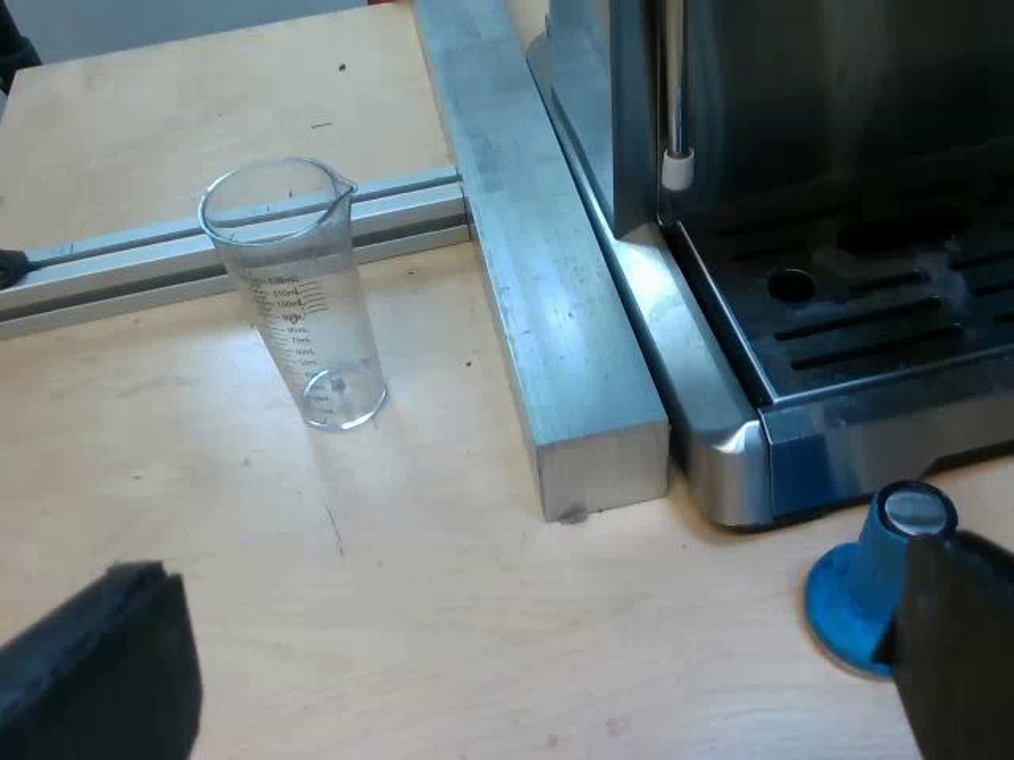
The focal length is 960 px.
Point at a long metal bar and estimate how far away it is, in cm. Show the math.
Pixel: (547, 269)
Opposite edges: (483, 264), (594, 235)
Size in pixels = sqrt((594 - 483)**2 + (264 - 235)**2) = 115 px
Real size ~ 5.1 cm
Depth = focal length * real size / size in pixels = 960 * 5.1 / 115 = 42.6 cm
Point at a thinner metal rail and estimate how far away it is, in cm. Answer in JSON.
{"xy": [190, 254], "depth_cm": 48.8}
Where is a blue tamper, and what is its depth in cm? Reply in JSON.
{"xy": [880, 578], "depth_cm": 31.1}
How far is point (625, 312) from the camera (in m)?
0.39
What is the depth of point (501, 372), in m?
0.45
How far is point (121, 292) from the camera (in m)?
0.50
